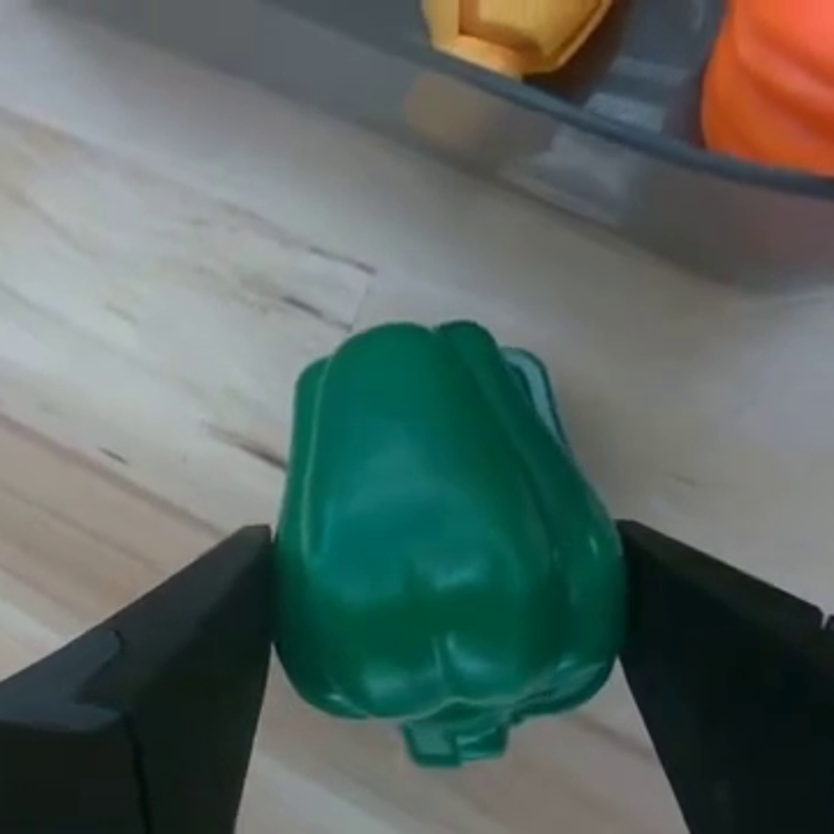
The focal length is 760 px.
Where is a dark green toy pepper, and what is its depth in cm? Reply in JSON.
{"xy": [450, 559], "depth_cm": 8.3}
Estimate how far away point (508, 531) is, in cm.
8.4
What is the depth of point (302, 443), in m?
0.099
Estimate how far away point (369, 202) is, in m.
0.127
